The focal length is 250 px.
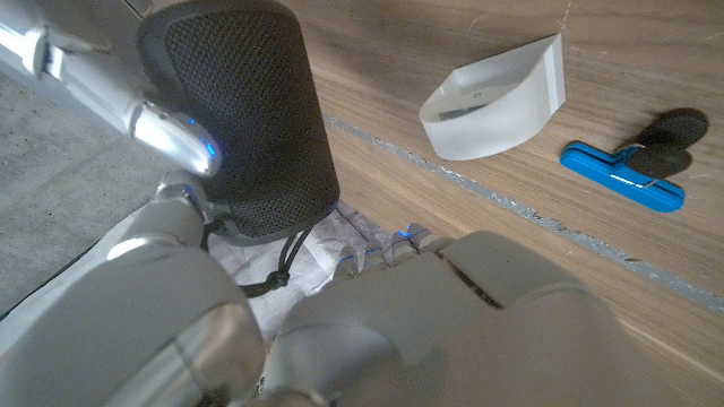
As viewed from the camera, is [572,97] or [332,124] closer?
[572,97]

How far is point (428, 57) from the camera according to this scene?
0.786 feet

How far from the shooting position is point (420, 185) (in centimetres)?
38.5

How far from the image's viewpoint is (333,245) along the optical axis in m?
0.600

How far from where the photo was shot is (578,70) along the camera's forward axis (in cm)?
17.3

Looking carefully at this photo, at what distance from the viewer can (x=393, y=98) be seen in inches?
11.97

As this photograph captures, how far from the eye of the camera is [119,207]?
73.9 centimetres

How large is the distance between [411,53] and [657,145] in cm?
19.1

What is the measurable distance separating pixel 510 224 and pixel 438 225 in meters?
0.126

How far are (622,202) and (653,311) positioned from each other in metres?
0.140

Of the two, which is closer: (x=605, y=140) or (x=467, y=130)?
(x=467, y=130)

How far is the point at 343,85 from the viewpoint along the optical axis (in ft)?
1.145

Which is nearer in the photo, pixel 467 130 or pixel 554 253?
pixel 467 130

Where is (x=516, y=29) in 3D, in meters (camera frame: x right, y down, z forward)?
(0.114, -0.118, 0.181)

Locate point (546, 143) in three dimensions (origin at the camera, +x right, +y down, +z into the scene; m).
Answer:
(0.165, -0.053, 0.219)

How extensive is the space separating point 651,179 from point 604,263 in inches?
4.96

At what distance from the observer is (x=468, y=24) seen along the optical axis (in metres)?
0.199
